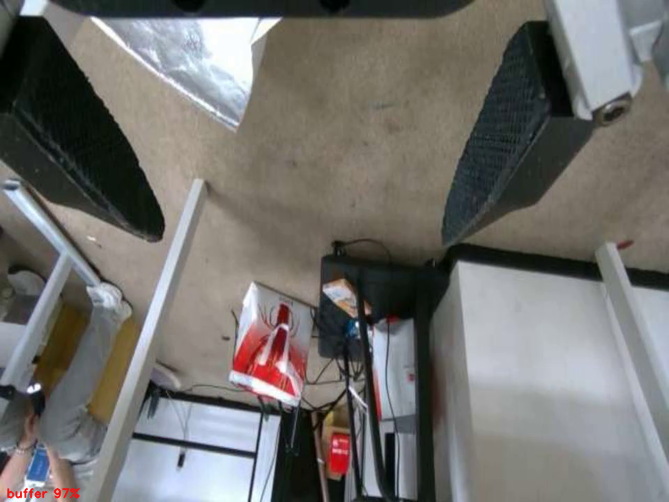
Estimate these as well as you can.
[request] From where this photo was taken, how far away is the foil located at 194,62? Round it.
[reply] ~43 cm.
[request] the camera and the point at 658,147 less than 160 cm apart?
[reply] Yep.
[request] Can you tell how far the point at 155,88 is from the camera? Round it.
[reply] ~79 cm.
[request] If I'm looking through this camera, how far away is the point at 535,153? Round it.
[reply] ~7 cm.
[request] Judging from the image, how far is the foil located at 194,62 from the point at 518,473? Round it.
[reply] ~93 cm.
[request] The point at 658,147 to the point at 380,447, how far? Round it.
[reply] ~85 cm.
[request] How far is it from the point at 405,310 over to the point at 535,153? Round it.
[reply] ~119 cm.
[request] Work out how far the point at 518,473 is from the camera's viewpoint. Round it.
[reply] ~80 cm.
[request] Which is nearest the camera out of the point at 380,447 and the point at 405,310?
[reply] The point at 380,447.
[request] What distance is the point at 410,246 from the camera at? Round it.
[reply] ~110 cm.
